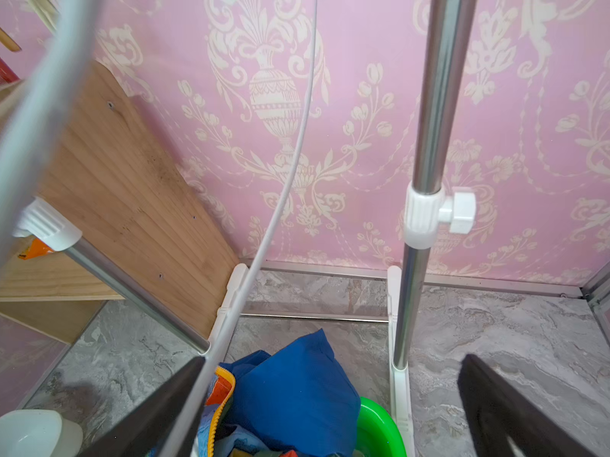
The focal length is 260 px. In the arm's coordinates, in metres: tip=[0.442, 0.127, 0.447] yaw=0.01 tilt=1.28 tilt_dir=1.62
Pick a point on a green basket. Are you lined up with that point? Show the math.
Green basket: pixel (376, 427)
Spot straight below the gripper: below the picture
Error right in the picture ~ 0.018 m
Error up in the picture ~ 0.045 m
Picture right, in the arm's axes = (cos(yaw), sin(yaw)) = (cos(0.01), sin(0.01)) = (1.000, 0.010)
Picture up, in the arm's axes = (-sin(yaw), cos(yaw)) = (-0.010, 1.000)
Move = error right * picture right + error up * picture up = 0.018 * (1.000, 0.010) + 0.045 * (-0.010, 1.000) = (0.018, 0.045) m
Goal = tip + move = (0.442, 0.127) + (0.018, 0.045) = (0.460, 0.172) m
Length of the move = sqrt(0.018**2 + 0.045**2) = 0.048 m
Lined up (within 0.02 m)? 0.048 >= 0.02, so no
